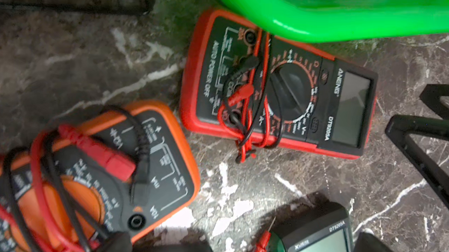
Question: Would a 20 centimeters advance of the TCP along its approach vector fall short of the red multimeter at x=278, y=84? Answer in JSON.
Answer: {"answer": false}

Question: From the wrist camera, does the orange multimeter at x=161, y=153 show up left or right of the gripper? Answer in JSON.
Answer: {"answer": "left"}

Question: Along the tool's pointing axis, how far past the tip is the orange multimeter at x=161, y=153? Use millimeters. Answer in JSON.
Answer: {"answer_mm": 62}

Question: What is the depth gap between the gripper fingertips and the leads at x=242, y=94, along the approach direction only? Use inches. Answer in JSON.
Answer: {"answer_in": 3.4}

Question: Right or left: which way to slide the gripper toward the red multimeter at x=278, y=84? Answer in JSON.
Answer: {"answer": "right"}

